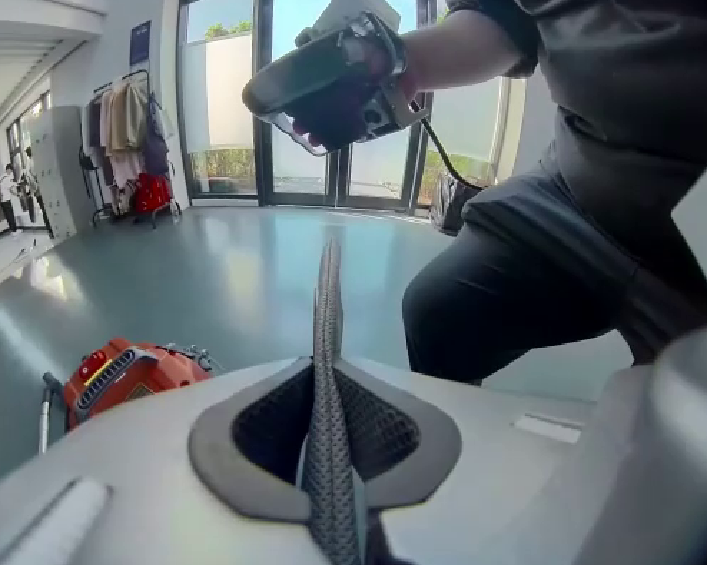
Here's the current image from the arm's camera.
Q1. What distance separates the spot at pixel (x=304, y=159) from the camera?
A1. 1.90 meters.

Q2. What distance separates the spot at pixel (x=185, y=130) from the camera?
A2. 1.52 meters.

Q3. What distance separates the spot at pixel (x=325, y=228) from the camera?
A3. 1.78 meters.

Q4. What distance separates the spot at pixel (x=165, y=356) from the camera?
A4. 0.24 meters.

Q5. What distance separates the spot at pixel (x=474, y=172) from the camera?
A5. 2.10 meters.

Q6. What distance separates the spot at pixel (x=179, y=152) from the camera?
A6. 1.58 meters.

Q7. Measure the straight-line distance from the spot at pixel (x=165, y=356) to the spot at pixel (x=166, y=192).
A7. 2.20 meters.

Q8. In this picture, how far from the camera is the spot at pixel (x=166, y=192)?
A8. 1.50 meters.

